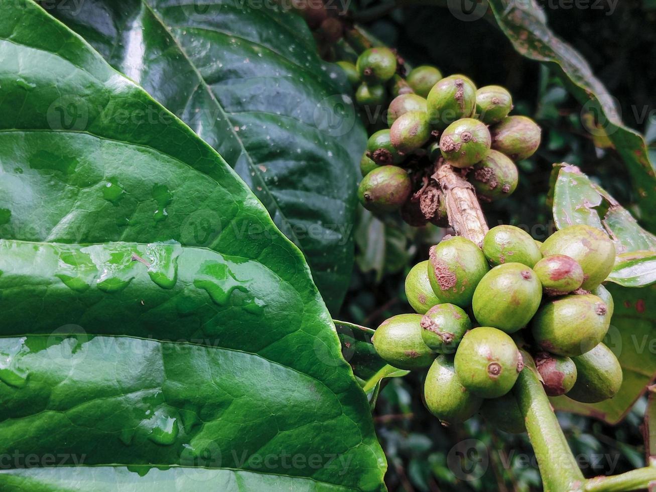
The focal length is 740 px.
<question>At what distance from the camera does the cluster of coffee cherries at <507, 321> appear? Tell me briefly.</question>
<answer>About 5.3 inches.</answer>
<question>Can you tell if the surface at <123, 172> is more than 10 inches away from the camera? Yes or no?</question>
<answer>No.</answer>
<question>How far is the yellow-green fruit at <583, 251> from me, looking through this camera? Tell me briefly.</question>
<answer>The yellow-green fruit at <583, 251> sits about 5.5 inches away.</answer>
